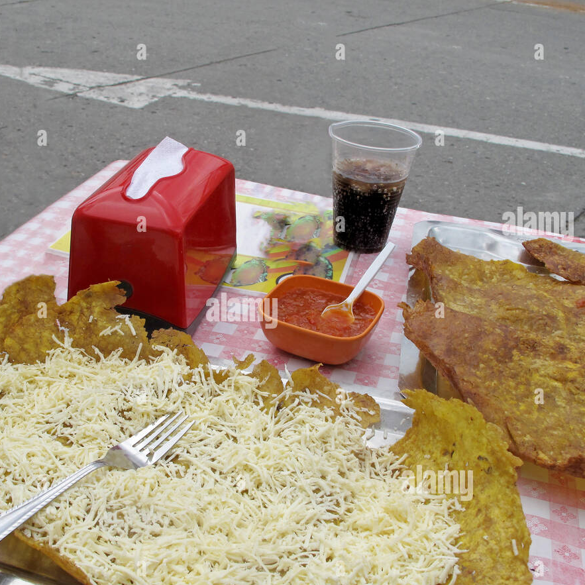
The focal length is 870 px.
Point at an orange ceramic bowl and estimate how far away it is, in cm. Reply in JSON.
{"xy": [311, 336], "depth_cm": 66.1}
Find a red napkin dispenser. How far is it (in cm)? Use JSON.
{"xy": [159, 237], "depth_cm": 64.3}
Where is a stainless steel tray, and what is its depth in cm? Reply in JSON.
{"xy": [11, 562], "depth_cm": 50.5}
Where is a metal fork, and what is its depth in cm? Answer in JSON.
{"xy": [18, 514], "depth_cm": 49.6}
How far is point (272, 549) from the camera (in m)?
0.50
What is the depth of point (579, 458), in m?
0.55
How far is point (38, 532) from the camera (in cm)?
50.1
